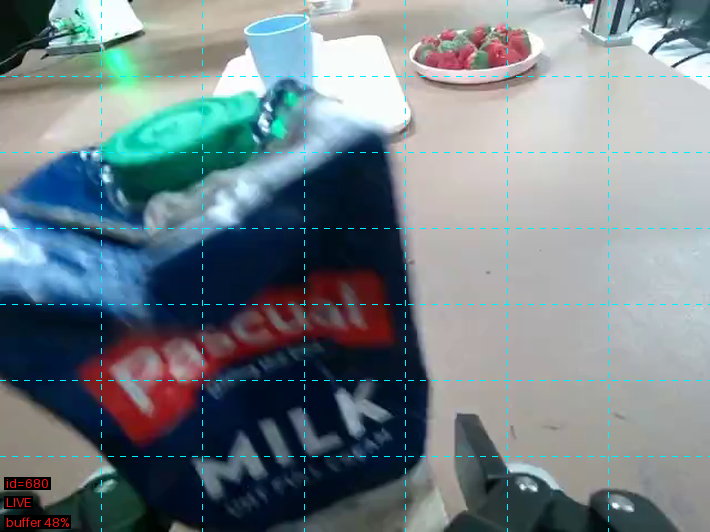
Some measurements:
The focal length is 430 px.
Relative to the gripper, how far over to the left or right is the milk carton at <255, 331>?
Left: 0.9 cm
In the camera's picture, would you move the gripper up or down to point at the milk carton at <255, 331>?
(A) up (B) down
(A)
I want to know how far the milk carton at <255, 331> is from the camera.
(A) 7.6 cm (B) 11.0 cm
(A)
